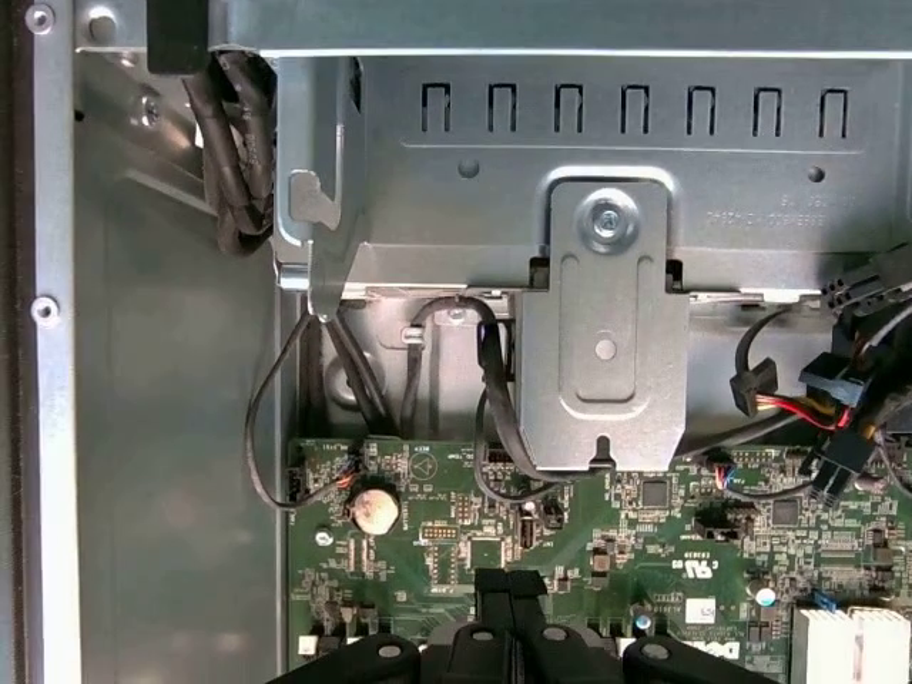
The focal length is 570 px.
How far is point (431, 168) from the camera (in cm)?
16.1
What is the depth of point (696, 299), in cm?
17.4
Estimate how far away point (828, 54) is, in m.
0.09
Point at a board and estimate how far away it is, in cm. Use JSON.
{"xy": [570, 543], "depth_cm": 24.9}
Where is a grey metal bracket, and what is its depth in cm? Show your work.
Location: (604, 327)
Edge pixels: (602, 185), (602, 438)
Span in pixels = 438 - 185 = 253 px
Actual span ≈ 7.3 cm
Distance = focal length · actual span / span in pixels = 570 · 7.3 / 253 = 16.4 cm
